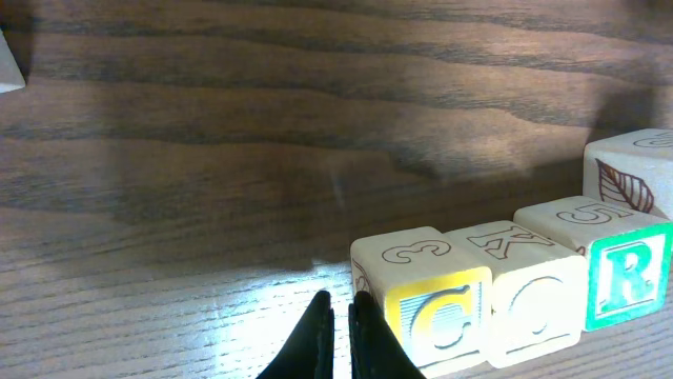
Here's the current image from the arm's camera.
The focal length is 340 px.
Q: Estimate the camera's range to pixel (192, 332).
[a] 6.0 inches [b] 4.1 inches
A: b
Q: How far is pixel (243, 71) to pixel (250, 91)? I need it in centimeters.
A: 0.5 centimeters
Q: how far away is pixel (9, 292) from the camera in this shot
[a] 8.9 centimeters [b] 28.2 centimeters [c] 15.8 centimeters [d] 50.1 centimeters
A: a
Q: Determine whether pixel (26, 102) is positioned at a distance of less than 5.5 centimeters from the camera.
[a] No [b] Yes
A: a
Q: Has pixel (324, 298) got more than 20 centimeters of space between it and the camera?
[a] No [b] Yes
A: a
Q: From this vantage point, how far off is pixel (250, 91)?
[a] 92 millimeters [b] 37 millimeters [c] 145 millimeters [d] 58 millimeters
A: a
